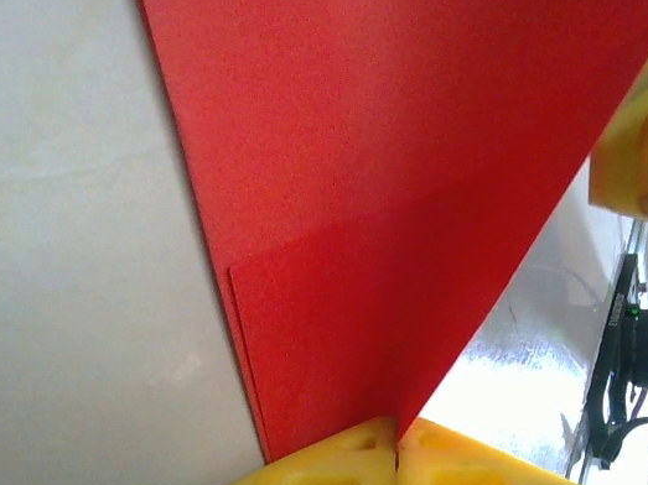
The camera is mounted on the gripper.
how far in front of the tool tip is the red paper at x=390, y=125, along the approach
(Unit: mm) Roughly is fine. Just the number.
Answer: 18
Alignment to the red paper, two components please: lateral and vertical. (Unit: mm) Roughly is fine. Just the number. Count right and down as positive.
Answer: [-1, -57]
